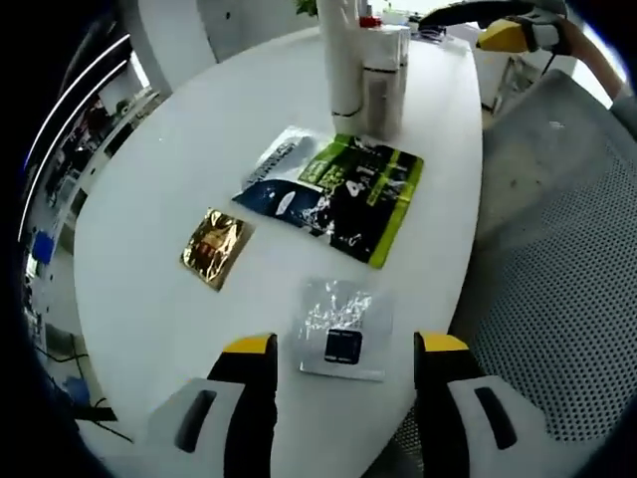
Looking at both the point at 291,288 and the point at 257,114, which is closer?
the point at 291,288

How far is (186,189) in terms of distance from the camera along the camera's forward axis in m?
0.202

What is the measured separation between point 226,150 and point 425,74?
39.9cm

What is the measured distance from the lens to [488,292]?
0.439 ft

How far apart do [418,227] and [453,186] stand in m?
0.061

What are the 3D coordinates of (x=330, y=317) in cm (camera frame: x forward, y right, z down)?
(13.3, -0.5, 4.7)

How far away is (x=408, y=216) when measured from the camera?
0.522 ft

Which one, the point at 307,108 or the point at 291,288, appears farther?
the point at 307,108

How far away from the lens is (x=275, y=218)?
16.8 cm

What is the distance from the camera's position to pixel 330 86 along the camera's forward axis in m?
0.149

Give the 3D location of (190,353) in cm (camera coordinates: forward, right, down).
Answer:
(12.6, -12.3, 8.9)

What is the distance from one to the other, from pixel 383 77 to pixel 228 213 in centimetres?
18.3

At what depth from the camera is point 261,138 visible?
8.70 inches

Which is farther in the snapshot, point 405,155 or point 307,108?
point 307,108

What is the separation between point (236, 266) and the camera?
15.4 cm

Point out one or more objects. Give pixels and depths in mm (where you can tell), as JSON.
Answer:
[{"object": "tall white tube", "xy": [337, 55]}, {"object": "green-and-black pouch", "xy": [364, 193], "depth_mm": 168}, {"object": "white oval table", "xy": [148, 178]}, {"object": "shiny gold foil sachet", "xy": [216, 246], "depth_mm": 164}, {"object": "dark square label", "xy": [343, 348], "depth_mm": 124}, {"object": "grey mesh chair", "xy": [557, 250]}]

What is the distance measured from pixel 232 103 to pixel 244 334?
397 millimetres

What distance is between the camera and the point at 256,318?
136mm
